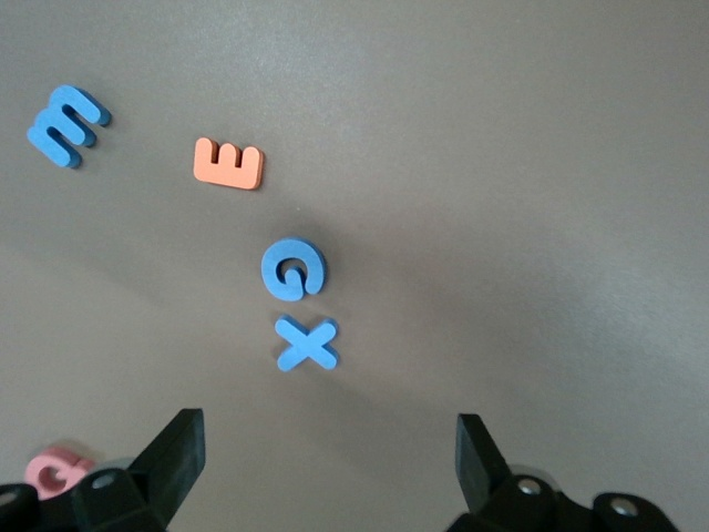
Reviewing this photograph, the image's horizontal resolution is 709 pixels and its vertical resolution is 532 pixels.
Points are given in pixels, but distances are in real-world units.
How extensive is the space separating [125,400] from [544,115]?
27.2 cm

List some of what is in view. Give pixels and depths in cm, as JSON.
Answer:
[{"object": "pink letter", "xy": [58, 471], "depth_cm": 26.0}]

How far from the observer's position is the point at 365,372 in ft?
0.77

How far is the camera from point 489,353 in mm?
227

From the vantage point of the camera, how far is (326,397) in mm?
239

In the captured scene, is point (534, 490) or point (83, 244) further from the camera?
point (83, 244)

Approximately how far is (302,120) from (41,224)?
0.498 feet

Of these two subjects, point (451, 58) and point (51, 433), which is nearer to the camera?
point (451, 58)

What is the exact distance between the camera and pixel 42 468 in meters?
0.25

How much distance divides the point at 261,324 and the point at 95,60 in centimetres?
15.3

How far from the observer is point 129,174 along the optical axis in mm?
218

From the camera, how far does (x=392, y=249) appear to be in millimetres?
218

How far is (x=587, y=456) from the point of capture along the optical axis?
9.34 inches

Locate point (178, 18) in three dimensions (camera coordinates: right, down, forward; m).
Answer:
(-0.084, -0.119, 0.200)

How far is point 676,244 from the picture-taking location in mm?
209

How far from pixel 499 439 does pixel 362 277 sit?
119 millimetres

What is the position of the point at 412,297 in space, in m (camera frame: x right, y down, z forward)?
(0.028, 0.014, 0.223)

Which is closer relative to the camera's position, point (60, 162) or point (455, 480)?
point (60, 162)
